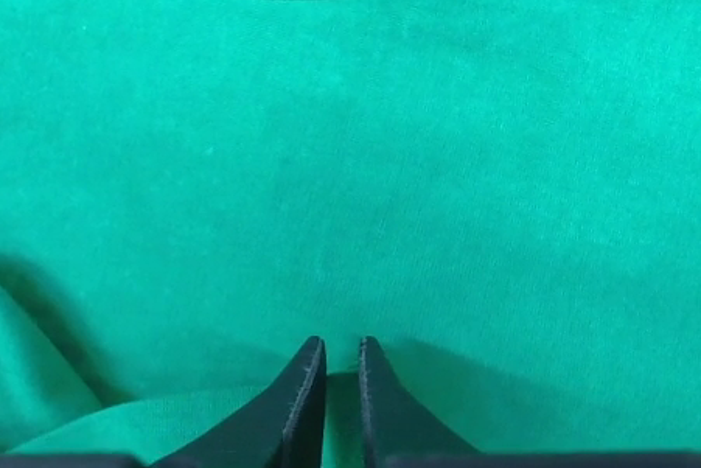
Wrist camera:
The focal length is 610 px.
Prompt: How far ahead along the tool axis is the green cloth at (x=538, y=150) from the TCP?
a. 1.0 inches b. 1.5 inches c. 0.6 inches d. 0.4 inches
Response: b. 1.5 inches

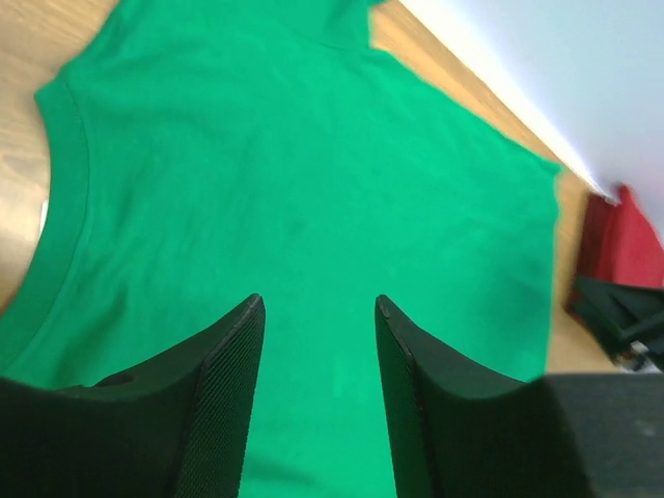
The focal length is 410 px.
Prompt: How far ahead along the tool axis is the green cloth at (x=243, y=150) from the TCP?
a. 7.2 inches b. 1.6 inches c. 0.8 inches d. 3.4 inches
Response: a. 7.2 inches

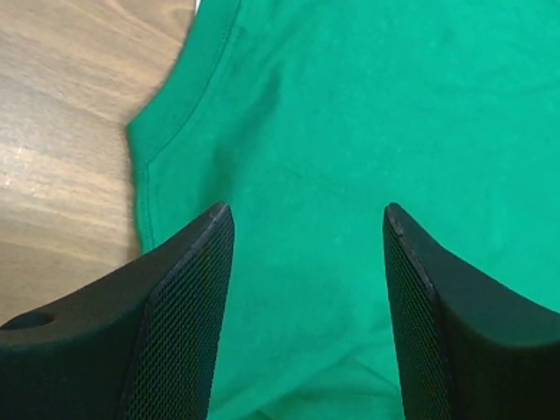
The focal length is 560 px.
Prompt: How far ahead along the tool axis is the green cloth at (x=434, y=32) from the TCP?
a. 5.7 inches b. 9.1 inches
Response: b. 9.1 inches

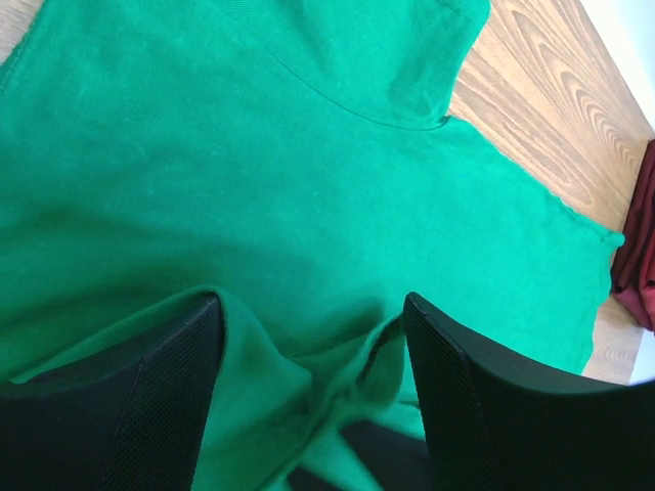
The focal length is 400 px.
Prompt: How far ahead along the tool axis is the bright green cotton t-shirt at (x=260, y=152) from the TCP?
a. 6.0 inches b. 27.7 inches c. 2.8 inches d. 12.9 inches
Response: c. 2.8 inches

